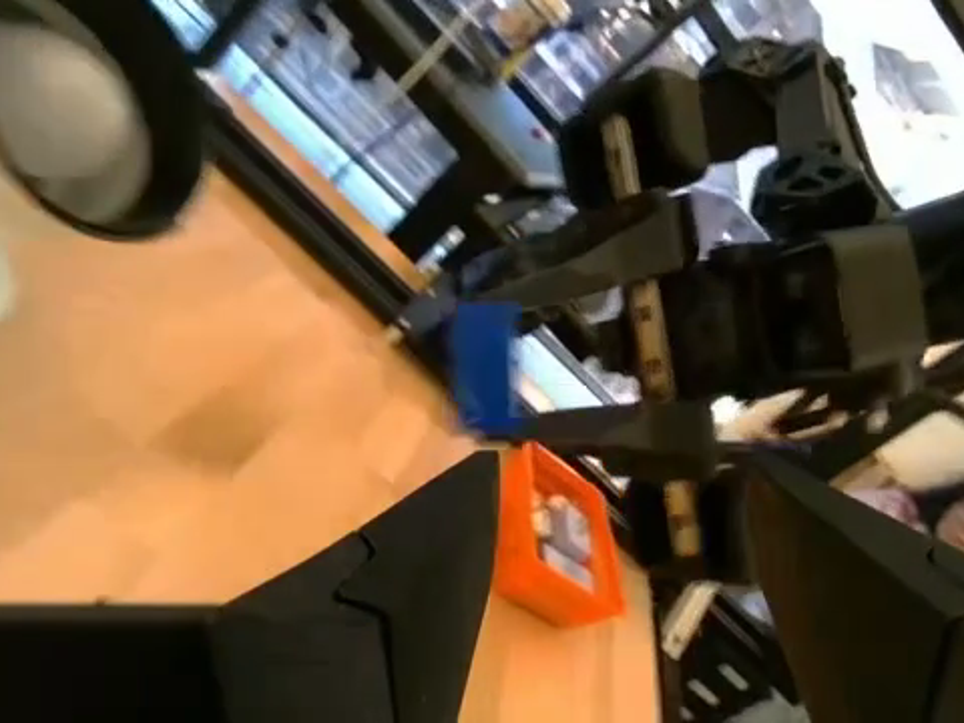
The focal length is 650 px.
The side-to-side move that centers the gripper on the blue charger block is 3.1 cm to the left.
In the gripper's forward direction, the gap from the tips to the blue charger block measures 7.5 cm.
